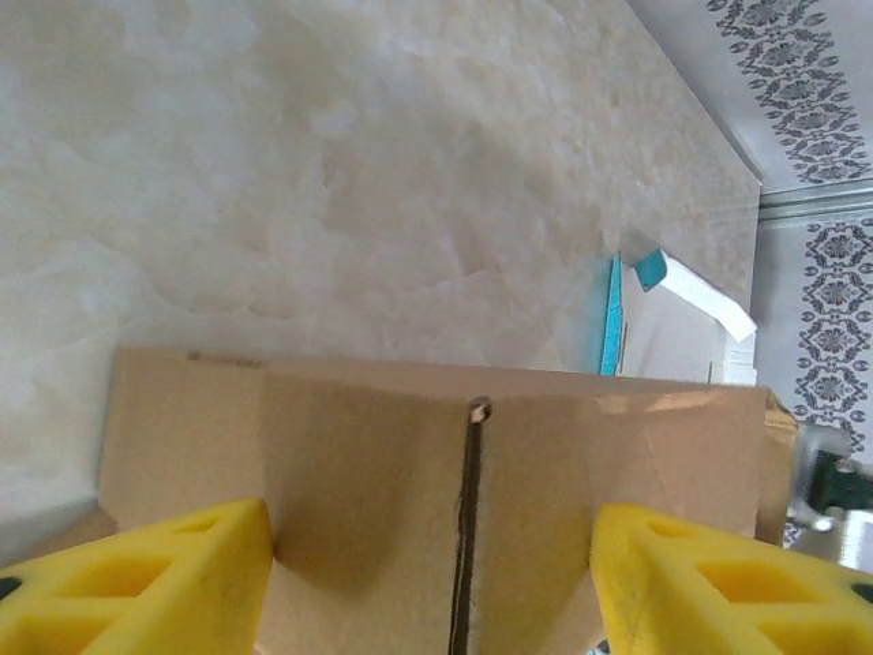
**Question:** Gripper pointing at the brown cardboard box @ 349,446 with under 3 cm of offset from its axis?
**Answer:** yes

